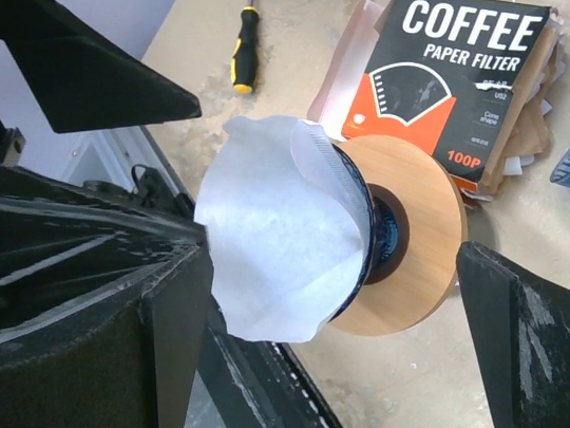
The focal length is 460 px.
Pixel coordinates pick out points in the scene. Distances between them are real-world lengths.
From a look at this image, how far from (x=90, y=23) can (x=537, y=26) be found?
57.7 centimetres

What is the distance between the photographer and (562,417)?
79mm

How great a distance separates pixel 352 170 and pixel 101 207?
0.331ft

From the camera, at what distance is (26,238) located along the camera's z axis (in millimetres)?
160

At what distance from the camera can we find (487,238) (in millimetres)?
359

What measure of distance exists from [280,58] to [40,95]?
337mm

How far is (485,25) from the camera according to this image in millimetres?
327

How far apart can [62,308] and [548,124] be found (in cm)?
34.6

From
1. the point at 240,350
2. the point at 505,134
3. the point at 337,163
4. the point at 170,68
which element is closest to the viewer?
the point at 337,163

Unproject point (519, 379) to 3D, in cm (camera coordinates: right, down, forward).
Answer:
(5.2, 3.7, 9.7)

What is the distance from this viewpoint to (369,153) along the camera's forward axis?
10.81 inches

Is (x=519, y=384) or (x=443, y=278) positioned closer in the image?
(x=519, y=384)

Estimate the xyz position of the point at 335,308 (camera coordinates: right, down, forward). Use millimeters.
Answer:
(21, 39, 189)

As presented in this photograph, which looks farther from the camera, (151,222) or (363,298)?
(363,298)

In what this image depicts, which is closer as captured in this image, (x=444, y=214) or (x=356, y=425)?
(x=444, y=214)

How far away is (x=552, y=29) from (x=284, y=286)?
26.4 cm

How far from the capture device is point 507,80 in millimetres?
304

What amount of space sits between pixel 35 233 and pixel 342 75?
0.316 metres

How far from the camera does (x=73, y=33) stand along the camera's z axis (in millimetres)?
215

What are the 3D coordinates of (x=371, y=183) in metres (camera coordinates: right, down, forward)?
(0.052, -0.018, 0.271)

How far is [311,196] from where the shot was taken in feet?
0.637

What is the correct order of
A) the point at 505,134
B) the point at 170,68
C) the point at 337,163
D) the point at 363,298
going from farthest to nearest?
the point at 170,68, the point at 505,134, the point at 363,298, the point at 337,163

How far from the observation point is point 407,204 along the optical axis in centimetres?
25.4
